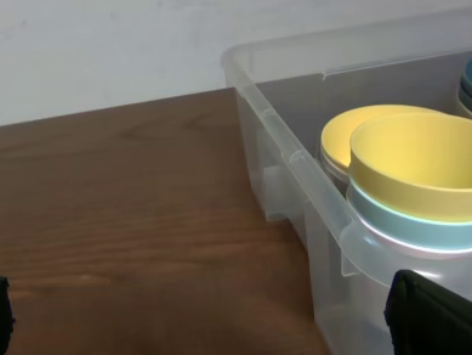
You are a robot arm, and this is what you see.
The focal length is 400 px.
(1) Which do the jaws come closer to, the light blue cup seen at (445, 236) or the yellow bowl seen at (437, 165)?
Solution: The light blue cup
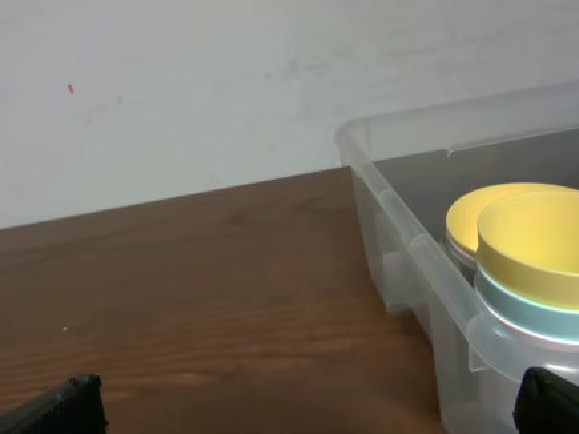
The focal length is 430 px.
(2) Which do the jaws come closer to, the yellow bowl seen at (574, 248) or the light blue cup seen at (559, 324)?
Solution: The light blue cup
